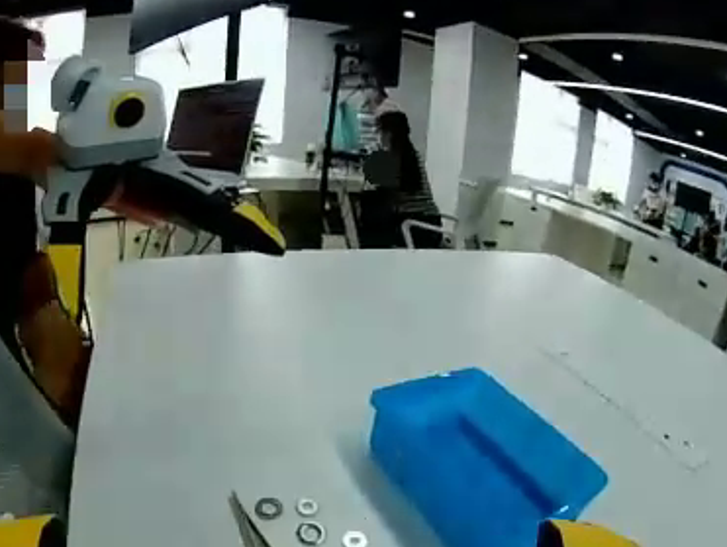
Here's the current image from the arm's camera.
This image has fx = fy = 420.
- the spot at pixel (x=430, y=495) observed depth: 0.248 meters
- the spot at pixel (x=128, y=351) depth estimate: 0.384 meters
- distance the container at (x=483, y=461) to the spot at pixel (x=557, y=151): 5.808 meters
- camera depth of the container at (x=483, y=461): 0.315 meters
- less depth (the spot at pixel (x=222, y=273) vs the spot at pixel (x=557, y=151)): the spot at pixel (x=222, y=273)
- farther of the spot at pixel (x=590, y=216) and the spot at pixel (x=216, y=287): the spot at pixel (x=590, y=216)
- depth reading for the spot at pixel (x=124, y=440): 0.269 meters
